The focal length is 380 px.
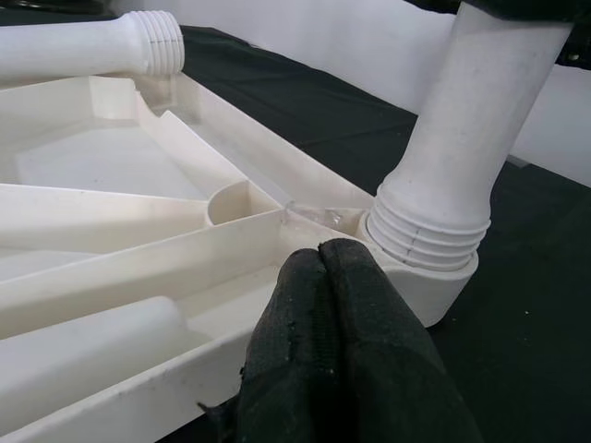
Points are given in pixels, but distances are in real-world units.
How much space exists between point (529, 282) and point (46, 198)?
28.6cm

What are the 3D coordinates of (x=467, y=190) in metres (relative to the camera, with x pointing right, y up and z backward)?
(0.068, 0.013, -0.155)

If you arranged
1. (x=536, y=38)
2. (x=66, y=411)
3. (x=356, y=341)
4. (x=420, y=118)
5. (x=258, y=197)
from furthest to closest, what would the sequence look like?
1. (x=258, y=197)
2. (x=420, y=118)
3. (x=536, y=38)
4. (x=66, y=411)
5. (x=356, y=341)

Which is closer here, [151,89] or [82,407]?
[82,407]

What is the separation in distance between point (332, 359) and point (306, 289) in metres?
0.016

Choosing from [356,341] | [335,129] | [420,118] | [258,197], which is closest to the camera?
[356,341]

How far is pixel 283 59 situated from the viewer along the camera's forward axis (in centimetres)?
65.5

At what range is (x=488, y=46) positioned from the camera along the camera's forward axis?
0.130 metres

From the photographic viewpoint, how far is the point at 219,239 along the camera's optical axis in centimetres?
17.3

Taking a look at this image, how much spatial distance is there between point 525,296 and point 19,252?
0.949 ft

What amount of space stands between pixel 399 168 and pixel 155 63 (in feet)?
0.817

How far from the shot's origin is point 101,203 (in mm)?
182

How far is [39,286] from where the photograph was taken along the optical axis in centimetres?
13.4

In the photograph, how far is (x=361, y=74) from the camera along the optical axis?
1.948ft

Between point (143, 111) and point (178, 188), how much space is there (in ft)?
0.341

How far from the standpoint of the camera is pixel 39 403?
104 millimetres

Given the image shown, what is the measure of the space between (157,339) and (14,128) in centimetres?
24.5

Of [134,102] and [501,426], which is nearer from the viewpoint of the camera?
[501,426]

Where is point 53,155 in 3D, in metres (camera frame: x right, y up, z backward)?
(-0.185, 0.050, -0.277)

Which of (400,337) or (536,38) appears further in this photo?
(536,38)

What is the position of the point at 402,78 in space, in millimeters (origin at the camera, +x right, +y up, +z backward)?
(145, 210, -546)

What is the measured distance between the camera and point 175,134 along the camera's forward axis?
0.926ft

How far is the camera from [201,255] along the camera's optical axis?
0.563ft
